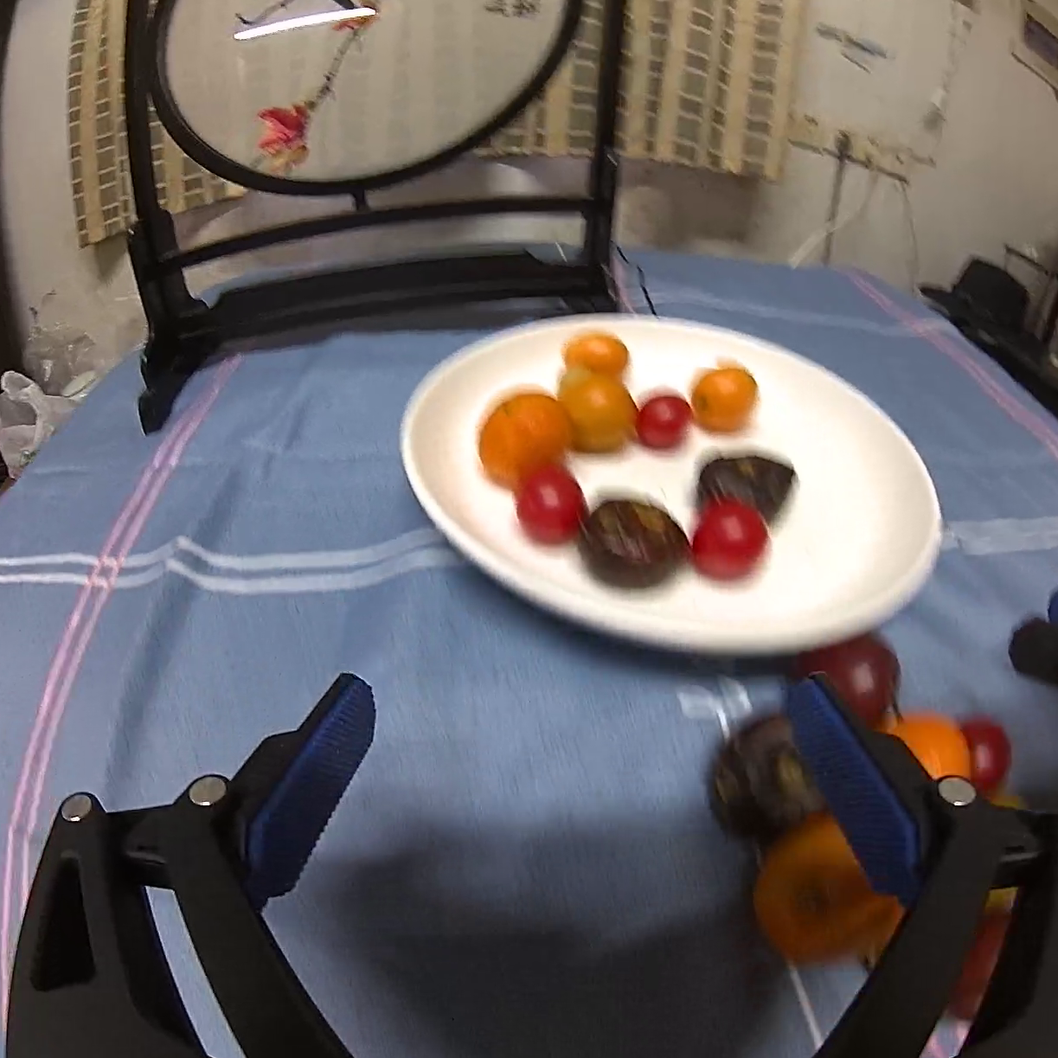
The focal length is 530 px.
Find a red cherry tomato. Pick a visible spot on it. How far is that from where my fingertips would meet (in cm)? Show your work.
Where the fingertips would meet: pixel (581, 673), depth ≈ 13.1 cm
Red cherry tomato: pixel (547, 503), depth ≈ 19.7 cm
Ahead = object depth - fingertip depth = 19.7 - 13.1 = 6.6 cm
Right of the fingertips ≈ -1.3 cm
Down from the fingertips ≈ -4.7 cm
Distance = √(ahead² + right² + down²) = √(6.6² + (-1.3)² + (-4.7)²) = 8.2 cm
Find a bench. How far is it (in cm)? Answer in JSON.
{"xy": [260, 519], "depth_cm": 22.0}
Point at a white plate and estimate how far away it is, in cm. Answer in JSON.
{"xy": [865, 561], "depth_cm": 21.0}
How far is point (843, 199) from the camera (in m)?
0.912
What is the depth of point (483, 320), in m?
0.392
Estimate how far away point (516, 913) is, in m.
0.119
